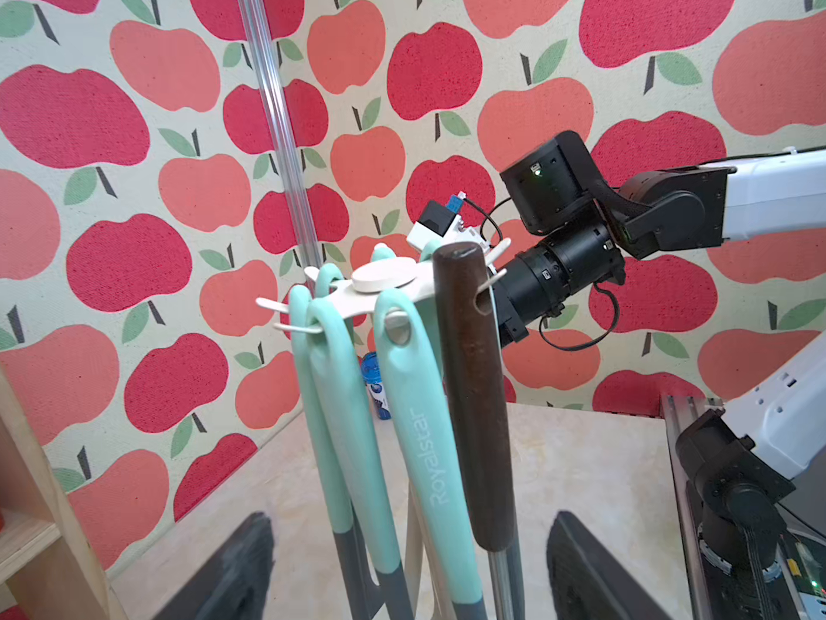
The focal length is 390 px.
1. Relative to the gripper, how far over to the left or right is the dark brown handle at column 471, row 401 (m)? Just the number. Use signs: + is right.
0.020
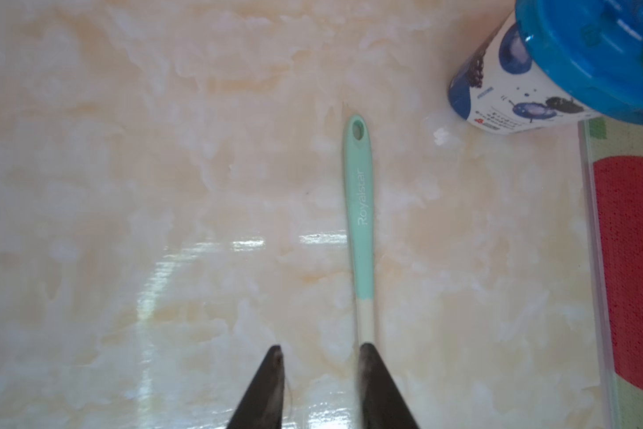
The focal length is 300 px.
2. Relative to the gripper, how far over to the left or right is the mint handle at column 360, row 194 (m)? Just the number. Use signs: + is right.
0.027
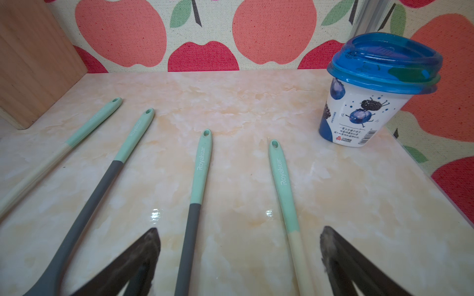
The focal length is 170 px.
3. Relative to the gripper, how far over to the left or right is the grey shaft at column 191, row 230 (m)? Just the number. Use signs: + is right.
-0.044
